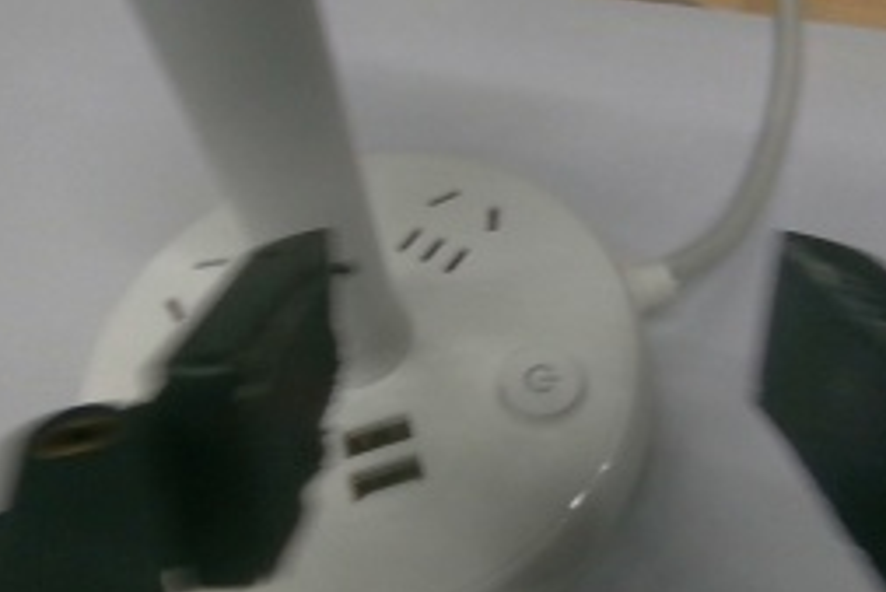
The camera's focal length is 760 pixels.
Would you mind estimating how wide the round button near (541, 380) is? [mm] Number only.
15
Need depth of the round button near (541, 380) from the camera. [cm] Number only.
14.7
